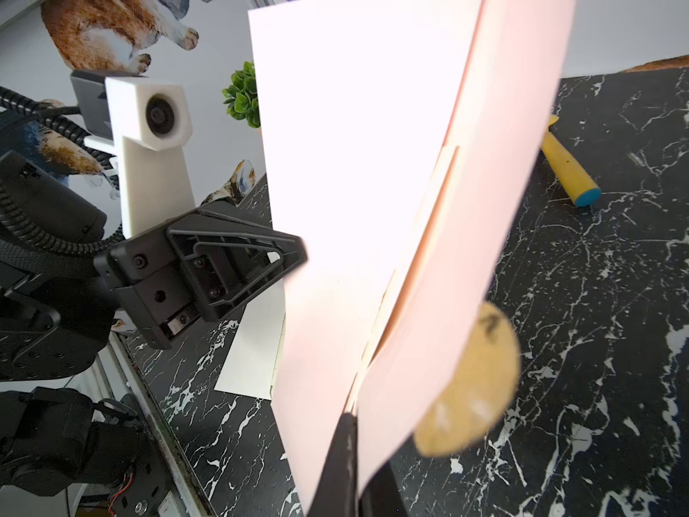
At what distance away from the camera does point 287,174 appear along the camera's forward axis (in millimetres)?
181

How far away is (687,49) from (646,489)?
492 millimetres

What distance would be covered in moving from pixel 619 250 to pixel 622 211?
46 mm

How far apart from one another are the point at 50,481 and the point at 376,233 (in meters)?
0.427

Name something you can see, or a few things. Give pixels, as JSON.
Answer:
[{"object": "tan disc", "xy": [467, 380]}]

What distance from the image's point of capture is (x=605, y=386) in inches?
8.79

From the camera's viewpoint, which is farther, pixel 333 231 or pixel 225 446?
pixel 225 446

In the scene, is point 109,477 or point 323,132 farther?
point 109,477

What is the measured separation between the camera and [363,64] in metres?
0.122

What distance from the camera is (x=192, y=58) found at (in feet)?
2.053

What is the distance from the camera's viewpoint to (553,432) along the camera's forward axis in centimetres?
22.3

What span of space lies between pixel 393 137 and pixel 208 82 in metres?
0.703

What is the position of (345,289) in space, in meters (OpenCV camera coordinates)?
(0.001, 0.015, 0.148)

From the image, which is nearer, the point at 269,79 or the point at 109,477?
the point at 269,79

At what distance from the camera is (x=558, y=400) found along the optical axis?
233mm

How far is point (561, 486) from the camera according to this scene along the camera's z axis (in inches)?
2.53

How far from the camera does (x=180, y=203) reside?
19.2cm

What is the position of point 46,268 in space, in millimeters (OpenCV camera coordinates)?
(-181, 6, 186)
